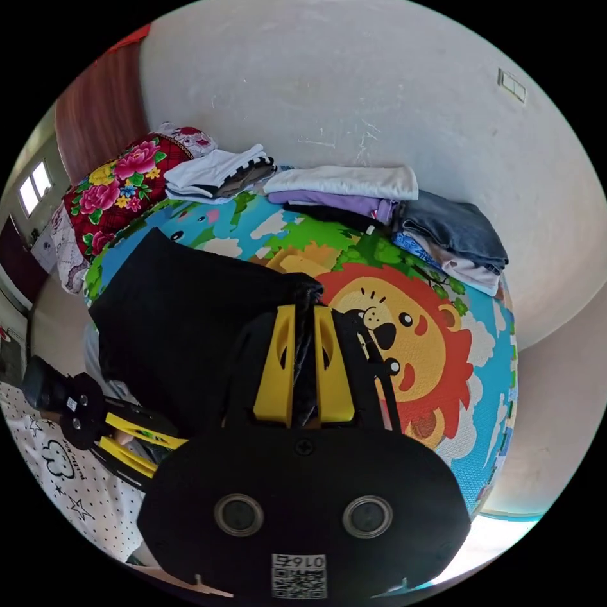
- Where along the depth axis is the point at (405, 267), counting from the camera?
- 0.387 metres
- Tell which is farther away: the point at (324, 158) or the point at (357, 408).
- The point at (324, 158)
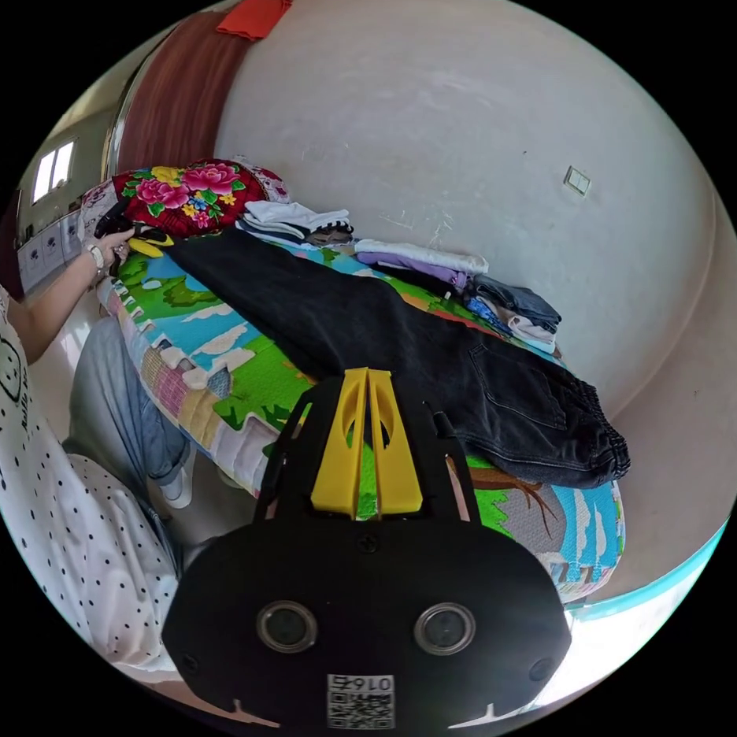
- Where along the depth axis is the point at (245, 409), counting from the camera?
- 0.208 metres
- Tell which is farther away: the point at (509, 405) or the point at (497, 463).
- The point at (509, 405)
